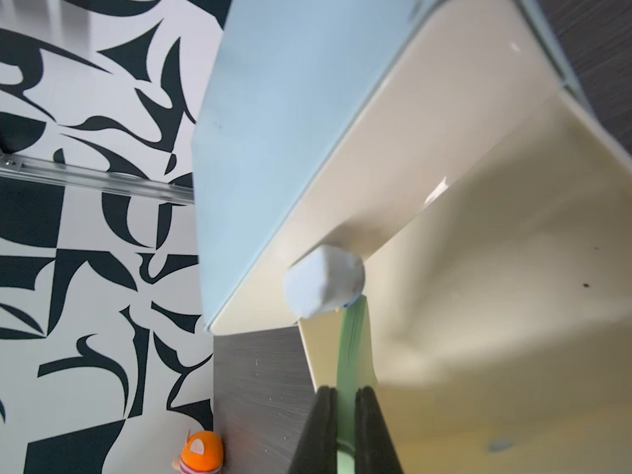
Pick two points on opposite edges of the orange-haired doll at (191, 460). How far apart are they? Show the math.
Physical span: about 9.9 cm
Endpoints: (173, 460), (222, 460)
Span in pixels = 222 - 173 = 49 px
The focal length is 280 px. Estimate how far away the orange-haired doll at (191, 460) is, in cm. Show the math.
Distance = focal length * physical span / span in pixels = 280 * 9.9 / 49 = 56.6 cm
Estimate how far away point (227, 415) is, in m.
0.58
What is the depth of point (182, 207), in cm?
75.1
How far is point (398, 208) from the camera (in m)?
0.10
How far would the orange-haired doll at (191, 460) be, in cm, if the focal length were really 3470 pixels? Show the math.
Distance = focal length * physical span / span in pixels = 3470 * 9.9 / 49 = 701.1 cm
